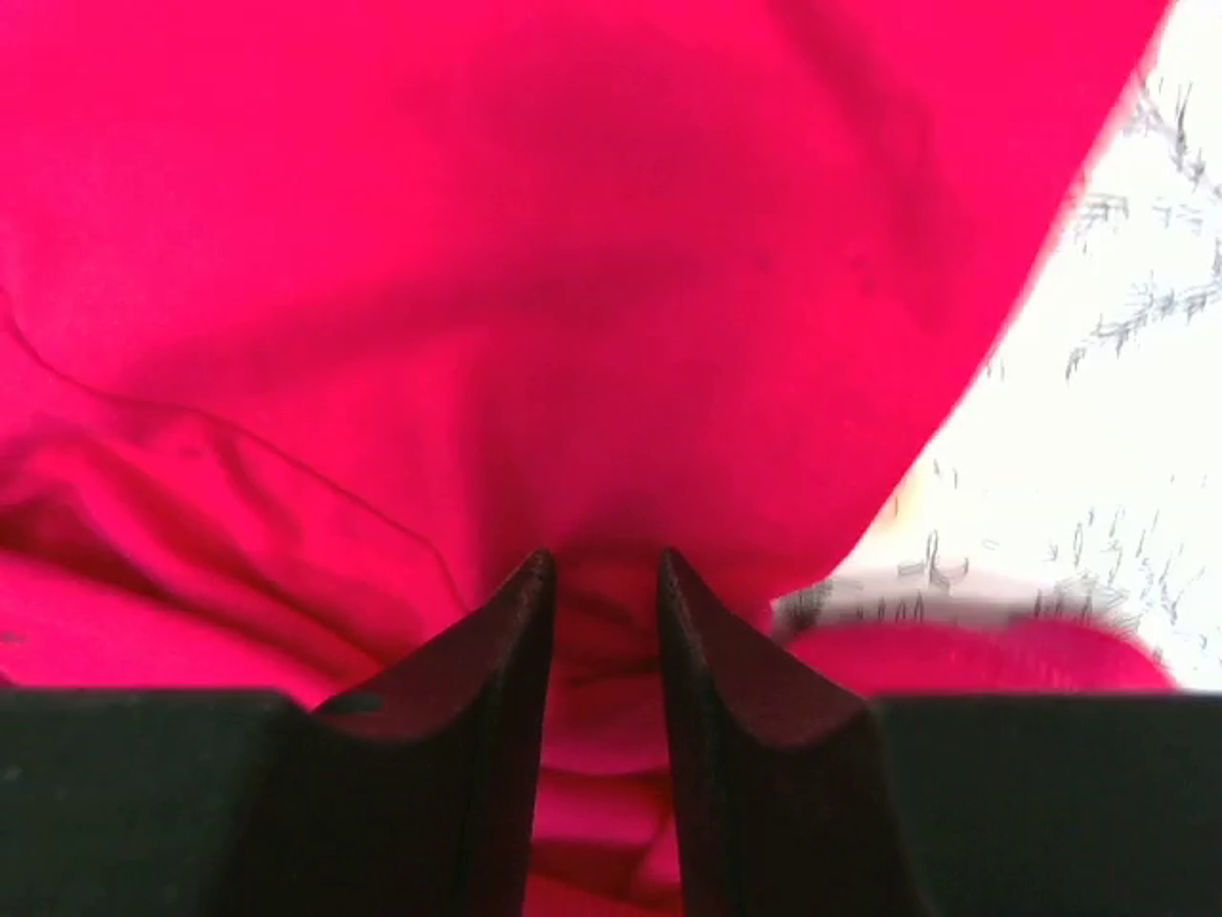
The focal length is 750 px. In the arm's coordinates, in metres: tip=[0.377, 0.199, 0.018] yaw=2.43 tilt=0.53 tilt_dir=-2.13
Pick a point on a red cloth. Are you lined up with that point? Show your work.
Red cloth: pixel (401, 295)
Going straight down, the gripper lands at: (604, 563)
Gap right in the image ~ -0.034 m
Gap up in the image ~ 0.054 m
Image right, in the arm's axes = (cos(yaw), sin(yaw)) = (cos(2.43), sin(2.43)) = (-0.757, 0.653)
Image up, in the arm's axes = (-sin(yaw), cos(yaw)) = (-0.653, -0.757)
Move = gap right * image right + gap up * image up = -0.034 * (-0.757, 0.653) + 0.054 * (-0.653, -0.757) = (-0.010, -0.063) m
New position = tip + move = (0.377, 0.199) + (-0.010, -0.063) = (0.367, 0.136) m
Length of the move = sqrt((-0.010)**2 + (-0.063)**2) = 0.064 m
Lined up (within 0.02 m)? 0.064 >= 0.02, so no
